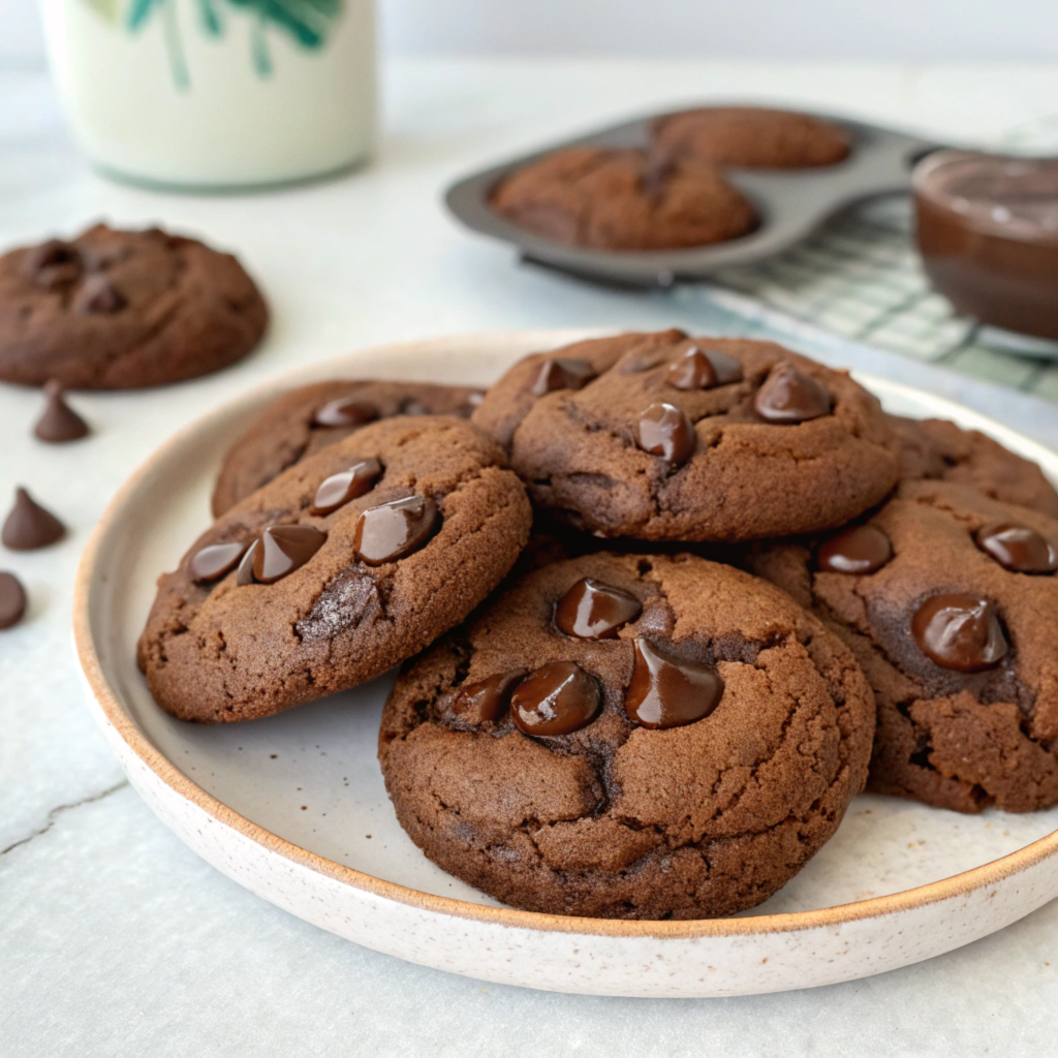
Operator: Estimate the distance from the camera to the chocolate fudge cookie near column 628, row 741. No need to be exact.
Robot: 25 centimeters.
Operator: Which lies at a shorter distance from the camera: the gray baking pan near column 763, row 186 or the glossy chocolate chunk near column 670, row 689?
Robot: The glossy chocolate chunk.
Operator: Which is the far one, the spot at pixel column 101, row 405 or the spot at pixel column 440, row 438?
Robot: The spot at pixel column 101, row 405.
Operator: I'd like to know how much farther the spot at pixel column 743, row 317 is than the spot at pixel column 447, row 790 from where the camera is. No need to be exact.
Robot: 20 centimeters.
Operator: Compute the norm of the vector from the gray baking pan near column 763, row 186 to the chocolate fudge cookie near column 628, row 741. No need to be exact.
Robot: 29 centimeters.
